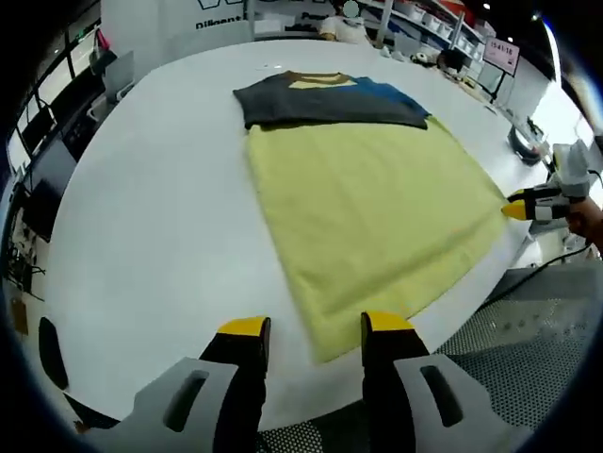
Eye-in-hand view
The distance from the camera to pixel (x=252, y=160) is 18.9cm.
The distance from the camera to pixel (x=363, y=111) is 25.8cm.
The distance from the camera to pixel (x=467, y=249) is 16.0cm.
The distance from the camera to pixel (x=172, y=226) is 15.0cm.
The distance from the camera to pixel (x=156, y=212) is 15.6cm.
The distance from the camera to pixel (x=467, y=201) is 19.5cm.
